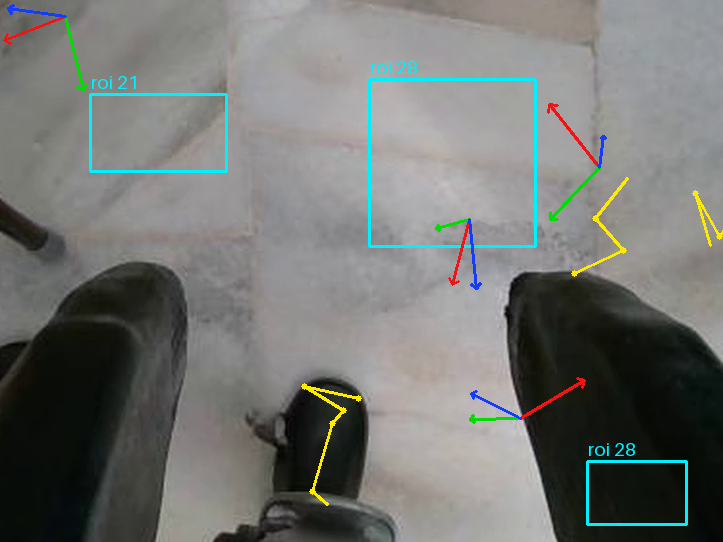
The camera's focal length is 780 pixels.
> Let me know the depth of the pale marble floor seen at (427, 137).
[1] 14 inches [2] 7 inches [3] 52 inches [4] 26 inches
4
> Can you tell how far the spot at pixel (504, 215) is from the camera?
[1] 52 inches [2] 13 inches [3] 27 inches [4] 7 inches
3
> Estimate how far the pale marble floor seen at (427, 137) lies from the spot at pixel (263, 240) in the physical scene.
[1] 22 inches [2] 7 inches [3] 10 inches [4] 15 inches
2
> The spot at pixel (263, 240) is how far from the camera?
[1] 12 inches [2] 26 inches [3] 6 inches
2
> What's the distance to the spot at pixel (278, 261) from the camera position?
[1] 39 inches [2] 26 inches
2
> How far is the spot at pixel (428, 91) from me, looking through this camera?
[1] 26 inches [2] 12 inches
1
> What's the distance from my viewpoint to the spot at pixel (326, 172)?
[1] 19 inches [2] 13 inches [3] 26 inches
3
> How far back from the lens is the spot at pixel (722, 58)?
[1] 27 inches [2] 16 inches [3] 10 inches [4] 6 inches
1
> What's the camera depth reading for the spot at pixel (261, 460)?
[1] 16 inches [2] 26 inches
2
